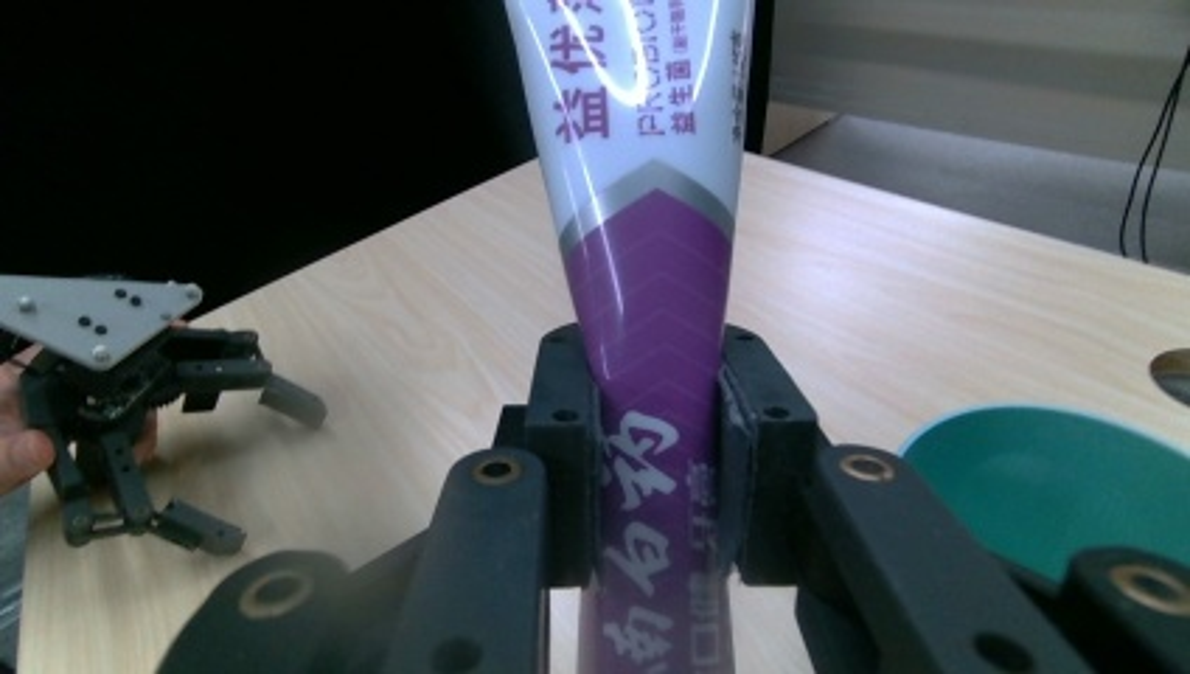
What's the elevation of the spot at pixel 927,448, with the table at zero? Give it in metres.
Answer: about 0.092 m
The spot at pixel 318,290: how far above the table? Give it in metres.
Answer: about 0.000 m
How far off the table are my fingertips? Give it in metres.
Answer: about 0.179 m
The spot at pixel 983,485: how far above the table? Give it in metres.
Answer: about 0.074 m
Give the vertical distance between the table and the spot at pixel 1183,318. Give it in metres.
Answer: about 0.000 m
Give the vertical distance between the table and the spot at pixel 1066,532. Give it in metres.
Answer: about 0.064 m
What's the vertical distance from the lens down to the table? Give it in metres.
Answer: about 0.256 m
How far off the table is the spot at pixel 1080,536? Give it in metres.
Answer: about 0.065 m
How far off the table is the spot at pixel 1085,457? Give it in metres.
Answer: about 0.091 m
